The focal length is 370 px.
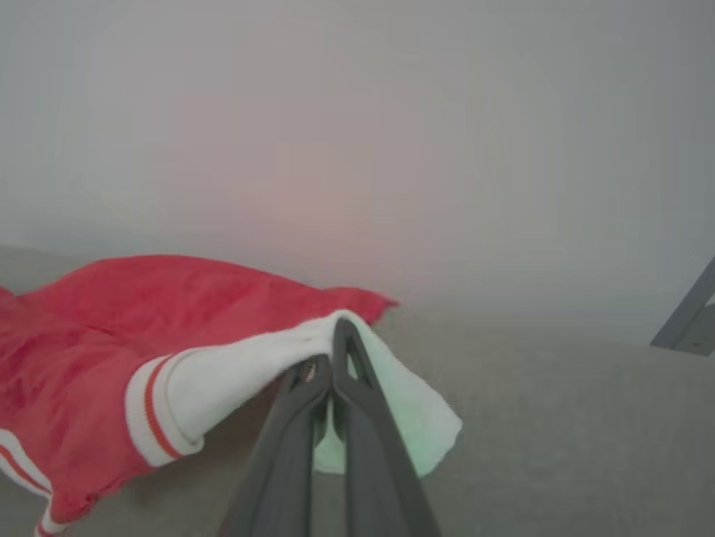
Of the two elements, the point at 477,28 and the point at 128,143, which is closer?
the point at 477,28

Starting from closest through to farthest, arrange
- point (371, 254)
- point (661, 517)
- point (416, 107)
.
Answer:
point (661, 517) → point (416, 107) → point (371, 254)

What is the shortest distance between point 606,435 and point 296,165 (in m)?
0.317

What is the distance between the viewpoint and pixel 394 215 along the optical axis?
0.361 meters

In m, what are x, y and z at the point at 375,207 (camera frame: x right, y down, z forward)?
(0.017, -0.058, 0.359)

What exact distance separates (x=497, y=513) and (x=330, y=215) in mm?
270

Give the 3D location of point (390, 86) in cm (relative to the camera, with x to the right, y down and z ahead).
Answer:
(2.6, -14.4, 29.4)

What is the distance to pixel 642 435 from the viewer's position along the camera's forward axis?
0.258m

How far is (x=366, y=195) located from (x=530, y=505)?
0.262 meters

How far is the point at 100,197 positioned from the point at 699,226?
23.47 inches

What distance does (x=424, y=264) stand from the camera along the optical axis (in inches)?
15.32

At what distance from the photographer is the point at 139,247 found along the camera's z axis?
44.0cm

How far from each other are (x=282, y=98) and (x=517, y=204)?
225 millimetres

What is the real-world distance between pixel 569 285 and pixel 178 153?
0.408m

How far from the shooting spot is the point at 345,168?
13.30 inches

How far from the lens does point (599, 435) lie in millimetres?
258

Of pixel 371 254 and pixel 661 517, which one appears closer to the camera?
pixel 661 517

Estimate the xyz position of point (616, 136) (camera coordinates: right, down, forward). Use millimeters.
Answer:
(197, -101, 295)

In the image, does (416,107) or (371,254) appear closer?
(416,107)

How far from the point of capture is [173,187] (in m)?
0.377

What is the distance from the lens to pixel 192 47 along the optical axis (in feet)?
0.959

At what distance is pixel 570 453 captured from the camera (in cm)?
25.0

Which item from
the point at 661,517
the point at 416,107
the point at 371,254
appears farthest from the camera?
the point at 371,254
